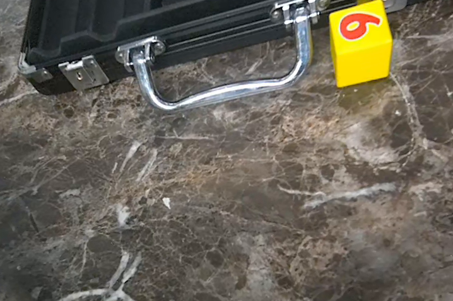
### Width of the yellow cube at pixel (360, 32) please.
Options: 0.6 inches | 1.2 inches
1.2 inches

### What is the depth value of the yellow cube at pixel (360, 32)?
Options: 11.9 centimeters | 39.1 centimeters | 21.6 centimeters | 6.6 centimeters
21.6 centimeters

